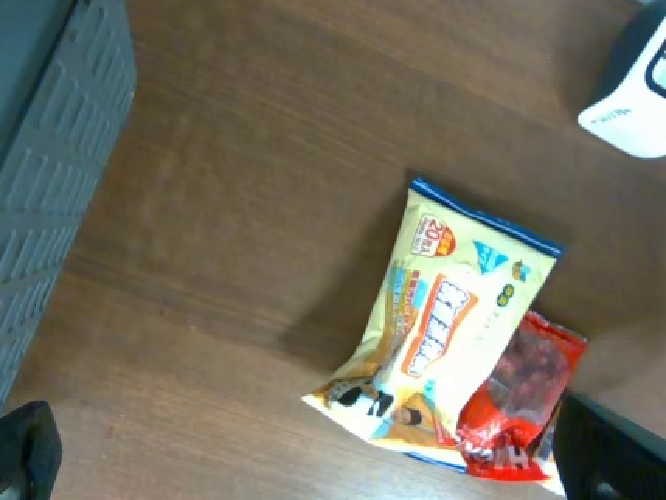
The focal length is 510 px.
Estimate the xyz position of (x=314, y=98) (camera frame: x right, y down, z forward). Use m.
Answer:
(-0.016, -0.130, 0.434)

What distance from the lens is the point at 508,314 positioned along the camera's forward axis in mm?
427

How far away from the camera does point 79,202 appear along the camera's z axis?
33.7cm

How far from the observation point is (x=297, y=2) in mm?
430

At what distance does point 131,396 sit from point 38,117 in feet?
0.919

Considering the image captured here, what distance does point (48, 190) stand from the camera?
25.1 centimetres

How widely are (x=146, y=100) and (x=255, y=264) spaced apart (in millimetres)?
162

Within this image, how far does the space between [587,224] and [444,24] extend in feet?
0.751

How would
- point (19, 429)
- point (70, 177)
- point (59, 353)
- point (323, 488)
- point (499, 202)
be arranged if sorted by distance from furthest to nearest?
point (499, 202), point (323, 488), point (59, 353), point (70, 177), point (19, 429)

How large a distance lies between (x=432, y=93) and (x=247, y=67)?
0.539ft

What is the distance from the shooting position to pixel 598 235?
486 millimetres

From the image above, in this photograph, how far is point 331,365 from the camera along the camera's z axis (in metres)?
0.439

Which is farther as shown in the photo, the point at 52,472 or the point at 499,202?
the point at 499,202

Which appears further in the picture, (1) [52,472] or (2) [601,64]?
(2) [601,64]

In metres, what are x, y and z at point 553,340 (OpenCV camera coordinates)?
(0.197, 0.082, 0.459)

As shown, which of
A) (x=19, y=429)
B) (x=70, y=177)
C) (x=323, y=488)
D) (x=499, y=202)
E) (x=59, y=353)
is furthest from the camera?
(x=499, y=202)

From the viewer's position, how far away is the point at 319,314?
43.6 centimetres

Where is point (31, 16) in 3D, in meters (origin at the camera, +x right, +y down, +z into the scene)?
(-0.082, -0.064, 0.133)

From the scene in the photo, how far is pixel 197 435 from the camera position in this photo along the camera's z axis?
417mm

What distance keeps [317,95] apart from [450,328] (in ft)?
0.744

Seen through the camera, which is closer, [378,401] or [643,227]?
[378,401]

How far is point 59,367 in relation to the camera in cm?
39.4

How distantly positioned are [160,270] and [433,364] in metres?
0.237
